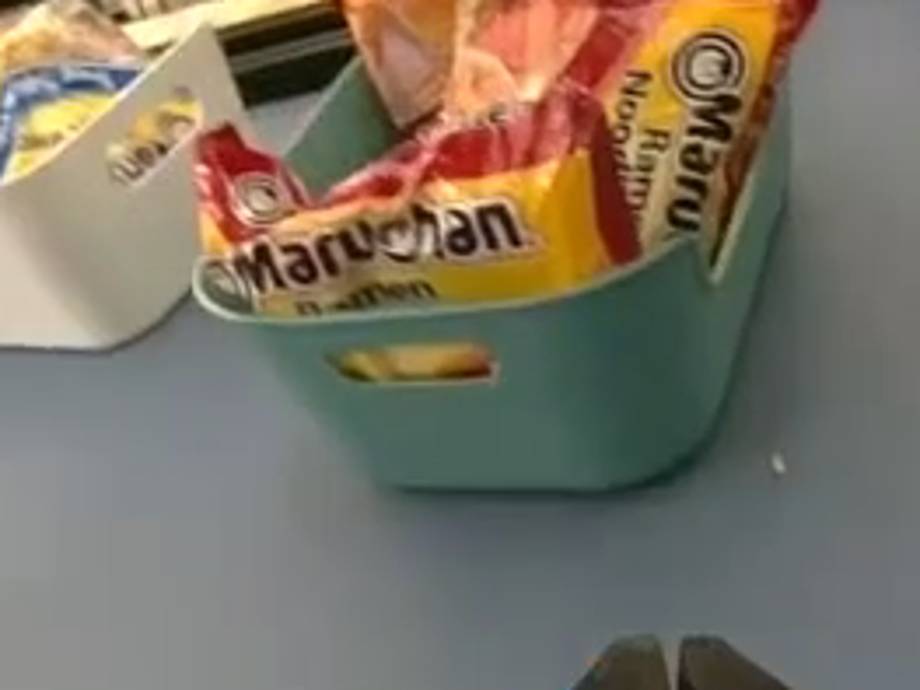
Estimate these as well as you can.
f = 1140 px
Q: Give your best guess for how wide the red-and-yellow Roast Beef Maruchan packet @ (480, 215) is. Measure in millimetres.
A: 36 millimetres.
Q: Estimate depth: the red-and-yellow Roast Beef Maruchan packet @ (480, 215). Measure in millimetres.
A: 250 millimetres.
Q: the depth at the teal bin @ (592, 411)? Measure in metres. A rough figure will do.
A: 0.29 metres.
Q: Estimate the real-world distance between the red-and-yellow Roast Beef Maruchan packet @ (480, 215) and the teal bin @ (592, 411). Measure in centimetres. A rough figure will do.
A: 6 centimetres.
